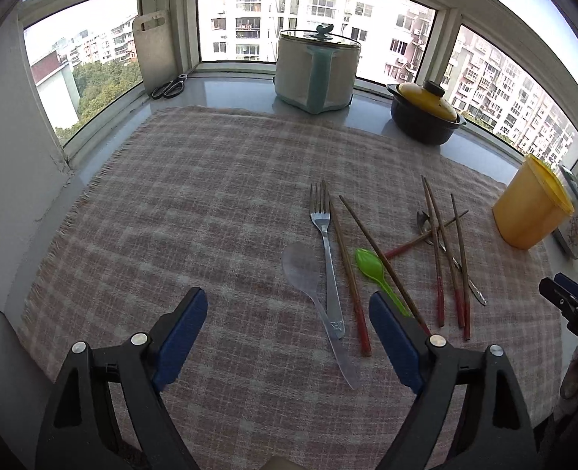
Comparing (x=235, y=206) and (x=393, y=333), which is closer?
(x=393, y=333)

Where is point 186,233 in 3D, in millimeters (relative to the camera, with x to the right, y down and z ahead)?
(-115, -1, 245)

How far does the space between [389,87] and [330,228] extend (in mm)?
348

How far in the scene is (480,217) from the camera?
30.4 cm

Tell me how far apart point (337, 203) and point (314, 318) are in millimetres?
147

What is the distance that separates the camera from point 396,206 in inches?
11.57

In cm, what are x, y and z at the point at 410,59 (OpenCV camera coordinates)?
(32.5, -45.8, 42.3)

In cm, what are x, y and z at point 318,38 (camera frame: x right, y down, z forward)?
(5.8, -36.5, 32.1)

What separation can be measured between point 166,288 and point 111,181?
217mm

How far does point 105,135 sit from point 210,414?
528mm

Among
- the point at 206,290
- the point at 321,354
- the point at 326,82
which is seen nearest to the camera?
the point at 321,354

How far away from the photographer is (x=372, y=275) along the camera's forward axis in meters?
0.233

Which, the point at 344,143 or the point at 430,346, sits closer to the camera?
the point at 430,346

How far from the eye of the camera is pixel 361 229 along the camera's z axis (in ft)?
0.836

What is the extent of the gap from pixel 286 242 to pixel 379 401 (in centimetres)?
19.1

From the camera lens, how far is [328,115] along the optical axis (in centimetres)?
41.5

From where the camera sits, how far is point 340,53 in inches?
12.05

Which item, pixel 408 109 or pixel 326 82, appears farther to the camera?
pixel 408 109

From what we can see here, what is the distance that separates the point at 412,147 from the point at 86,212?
22.41 inches

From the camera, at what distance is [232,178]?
296mm

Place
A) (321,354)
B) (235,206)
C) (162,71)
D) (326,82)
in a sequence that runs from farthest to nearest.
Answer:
1. (162,71)
2. (326,82)
3. (235,206)
4. (321,354)

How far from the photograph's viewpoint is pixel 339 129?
38.3 centimetres

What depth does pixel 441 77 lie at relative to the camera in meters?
0.404
